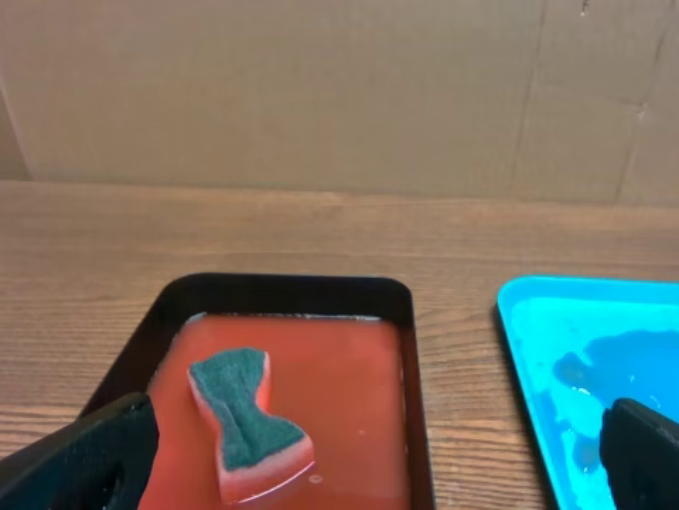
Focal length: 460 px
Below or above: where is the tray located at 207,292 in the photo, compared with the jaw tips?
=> above
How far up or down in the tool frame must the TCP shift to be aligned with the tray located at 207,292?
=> 11.2 centimeters down
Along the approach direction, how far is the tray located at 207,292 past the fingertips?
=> 23.9 centimeters
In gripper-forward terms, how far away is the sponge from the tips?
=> 10.1 centimeters
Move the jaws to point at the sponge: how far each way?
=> 6.1 centimeters to the left and 12.4 centimeters down
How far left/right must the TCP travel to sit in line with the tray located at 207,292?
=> 13.6 centimeters to the left
